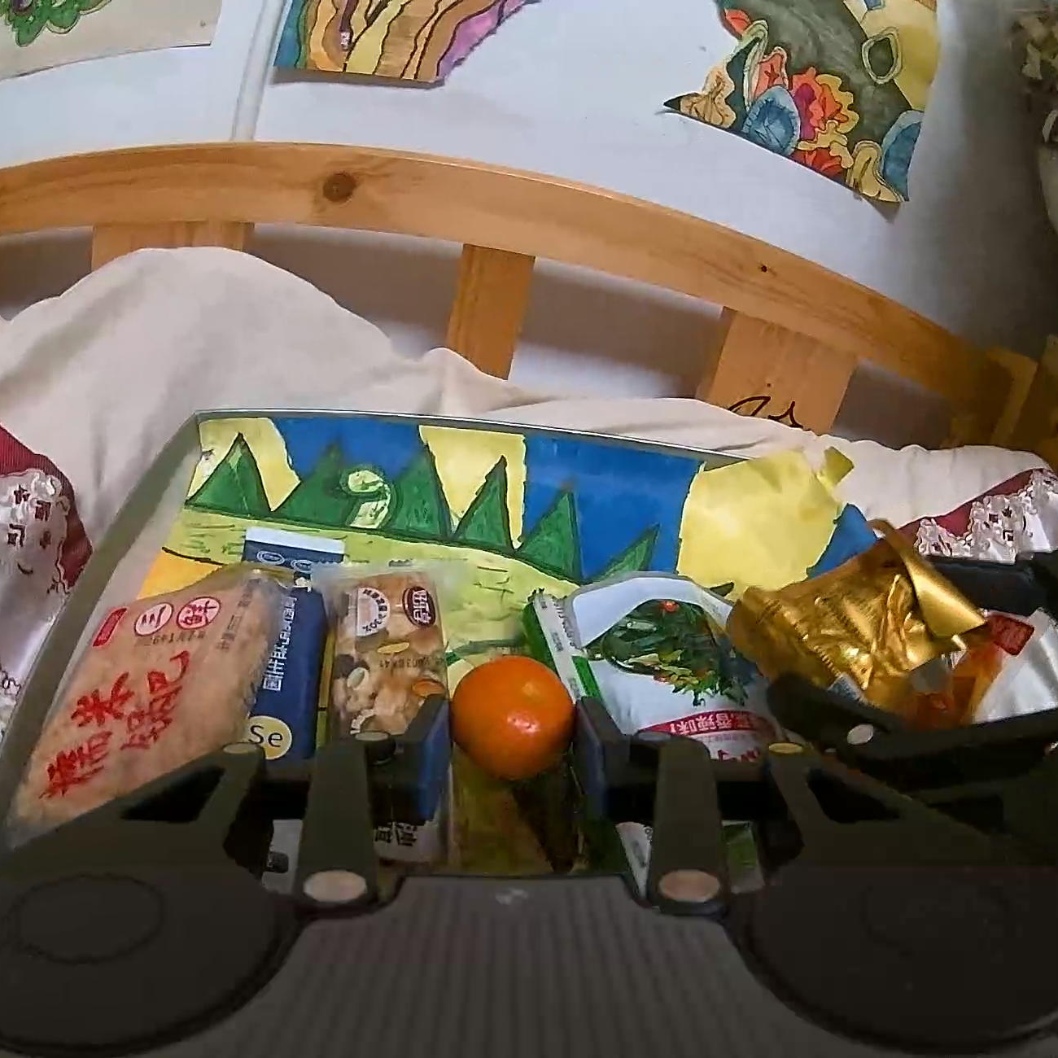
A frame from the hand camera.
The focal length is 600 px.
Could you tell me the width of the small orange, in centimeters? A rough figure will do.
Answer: 3 centimetres.
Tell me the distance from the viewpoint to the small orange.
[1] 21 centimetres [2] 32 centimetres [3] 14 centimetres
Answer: 3
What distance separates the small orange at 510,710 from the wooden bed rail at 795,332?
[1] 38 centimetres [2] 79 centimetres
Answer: 1
